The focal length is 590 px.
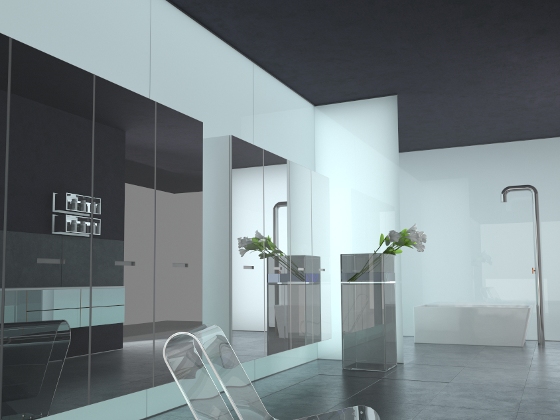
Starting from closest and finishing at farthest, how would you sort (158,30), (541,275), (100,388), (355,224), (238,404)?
(238,404), (100,388), (158,30), (355,224), (541,275)

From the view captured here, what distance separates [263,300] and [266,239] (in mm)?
648

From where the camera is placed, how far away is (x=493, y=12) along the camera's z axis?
5.91 metres

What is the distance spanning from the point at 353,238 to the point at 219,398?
16.2ft

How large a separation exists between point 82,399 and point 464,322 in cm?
793

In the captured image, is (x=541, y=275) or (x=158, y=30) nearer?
(x=158, y=30)

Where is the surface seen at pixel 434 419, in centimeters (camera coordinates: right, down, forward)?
(129, 174, 482)

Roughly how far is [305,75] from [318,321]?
318 cm

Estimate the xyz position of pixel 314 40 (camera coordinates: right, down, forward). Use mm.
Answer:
(384, -1862, 6562)

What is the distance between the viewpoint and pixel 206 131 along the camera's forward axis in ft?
20.0

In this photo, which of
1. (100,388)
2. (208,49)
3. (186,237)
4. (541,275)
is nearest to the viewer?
(100,388)

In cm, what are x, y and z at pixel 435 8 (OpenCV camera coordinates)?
(152, -196, 582)

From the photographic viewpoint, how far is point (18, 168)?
342cm

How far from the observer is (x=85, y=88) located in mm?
3965

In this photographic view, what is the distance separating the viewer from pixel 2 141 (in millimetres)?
3340

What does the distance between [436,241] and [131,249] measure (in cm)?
857

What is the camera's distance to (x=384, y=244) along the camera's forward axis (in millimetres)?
8278

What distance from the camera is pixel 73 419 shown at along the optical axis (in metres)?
4.19

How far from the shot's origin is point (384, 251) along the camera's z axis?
7865 mm

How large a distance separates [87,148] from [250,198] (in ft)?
7.64

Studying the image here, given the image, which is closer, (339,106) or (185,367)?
(185,367)

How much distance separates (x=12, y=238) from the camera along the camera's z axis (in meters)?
3.35

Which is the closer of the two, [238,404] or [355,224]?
[238,404]
